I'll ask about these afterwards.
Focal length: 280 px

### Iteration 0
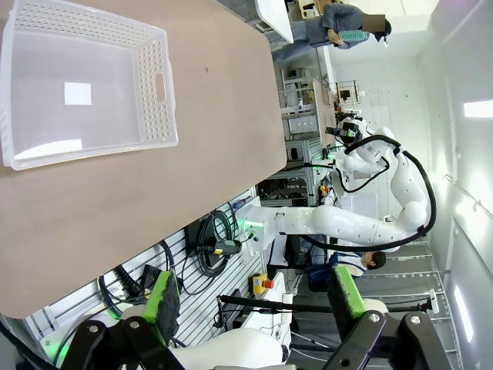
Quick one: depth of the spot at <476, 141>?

About 92.4 in

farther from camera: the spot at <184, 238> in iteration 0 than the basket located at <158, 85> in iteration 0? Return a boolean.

True


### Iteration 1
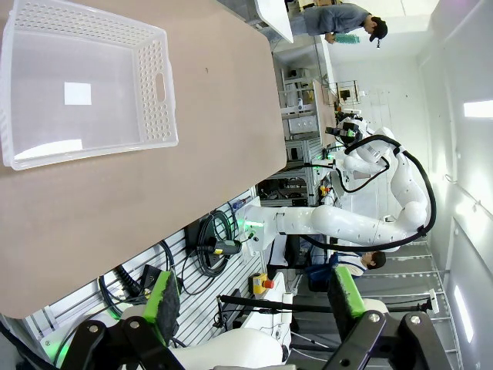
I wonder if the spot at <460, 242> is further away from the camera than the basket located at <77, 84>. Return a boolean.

True

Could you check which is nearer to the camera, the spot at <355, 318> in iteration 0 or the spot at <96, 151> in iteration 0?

The spot at <355, 318> in iteration 0

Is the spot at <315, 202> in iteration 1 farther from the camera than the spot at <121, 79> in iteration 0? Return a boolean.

True

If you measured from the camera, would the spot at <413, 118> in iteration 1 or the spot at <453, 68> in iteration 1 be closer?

The spot at <453, 68> in iteration 1

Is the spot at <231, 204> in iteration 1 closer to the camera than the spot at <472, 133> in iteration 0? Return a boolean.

True

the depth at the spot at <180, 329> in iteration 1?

About 32.2 in

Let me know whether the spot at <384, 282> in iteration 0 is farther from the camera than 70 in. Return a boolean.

True

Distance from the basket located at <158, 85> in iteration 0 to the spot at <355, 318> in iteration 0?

About 20.8 in

